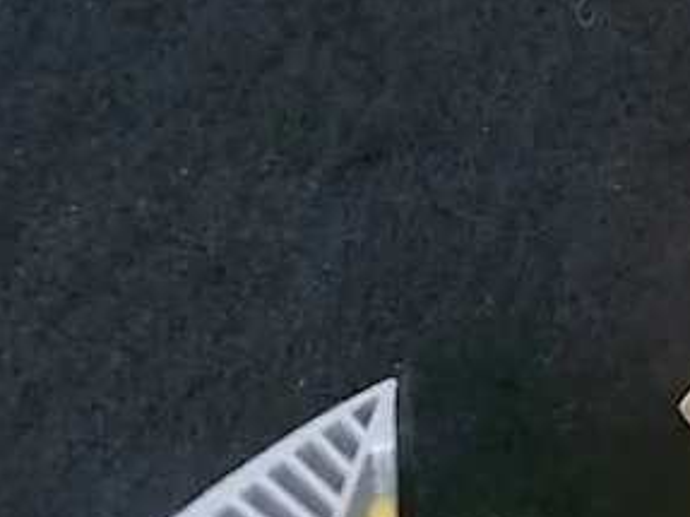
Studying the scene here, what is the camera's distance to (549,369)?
159 mm

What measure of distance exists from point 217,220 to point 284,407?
0.028 meters

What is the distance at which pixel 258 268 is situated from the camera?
15.8cm

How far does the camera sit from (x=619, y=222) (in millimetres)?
162

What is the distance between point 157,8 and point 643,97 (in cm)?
7.4

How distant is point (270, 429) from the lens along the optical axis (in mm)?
155

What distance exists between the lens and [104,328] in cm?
15.6

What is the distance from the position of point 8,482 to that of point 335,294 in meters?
0.050

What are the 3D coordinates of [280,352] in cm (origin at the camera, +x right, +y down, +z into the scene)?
(-0.9, 1.3, 15.7)

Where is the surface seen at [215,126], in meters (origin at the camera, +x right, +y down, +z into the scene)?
(-0.019, -0.019, 0.161)

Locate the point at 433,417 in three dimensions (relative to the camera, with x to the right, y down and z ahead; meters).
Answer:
(0.013, 0.023, 0.157)

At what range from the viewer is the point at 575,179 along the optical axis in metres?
0.163

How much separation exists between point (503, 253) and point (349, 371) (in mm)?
28

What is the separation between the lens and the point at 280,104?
161 millimetres

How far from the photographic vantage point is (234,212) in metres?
0.159

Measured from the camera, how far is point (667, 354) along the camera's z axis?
0.160 m

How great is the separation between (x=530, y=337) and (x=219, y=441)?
47mm
